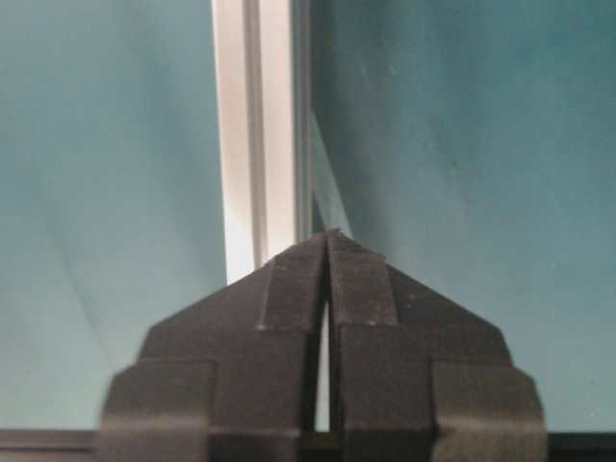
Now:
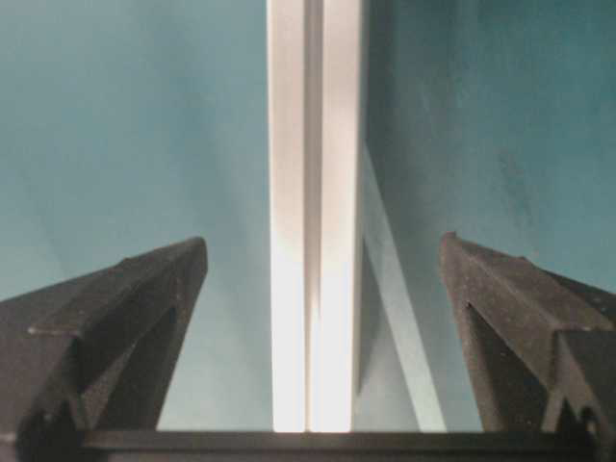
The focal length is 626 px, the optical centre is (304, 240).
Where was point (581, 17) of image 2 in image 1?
out of view
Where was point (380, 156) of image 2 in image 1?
[326, 119]
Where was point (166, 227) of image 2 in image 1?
[139, 186]
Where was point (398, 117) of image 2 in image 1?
[340, 85]
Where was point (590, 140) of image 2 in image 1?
[507, 103]
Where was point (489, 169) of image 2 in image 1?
[421, 130]
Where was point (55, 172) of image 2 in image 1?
[40, 138]
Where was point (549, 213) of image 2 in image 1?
[474, 169]
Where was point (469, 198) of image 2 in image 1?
[404, 157]
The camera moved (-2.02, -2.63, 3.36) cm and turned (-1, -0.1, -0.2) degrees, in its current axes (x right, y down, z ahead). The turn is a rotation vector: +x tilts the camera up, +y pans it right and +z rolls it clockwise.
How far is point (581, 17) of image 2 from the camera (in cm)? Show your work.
In image 1: out of view, so can't triangulate
Estimated depth ~ 22.8 cm
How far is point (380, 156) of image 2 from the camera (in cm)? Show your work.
In image 1: (326, 119)
Lens distortion: small
With the camera's turn undone = (326, 119) rotated by (1, 0.1, 0.2) degrees = (328, 108)
Parallax in x = 328 - 380 = -52 px
Pixels from centre = 328 - 304 = 24 px
Depth = (focal length * move right - pixels from centre * move ahead) / parallax = (626 * (-2.02) - 24 * 3.36) / (-52) = (-1264.52 - 80.64) / (-52) = -1345.16 / (-52) = 25.9 cm
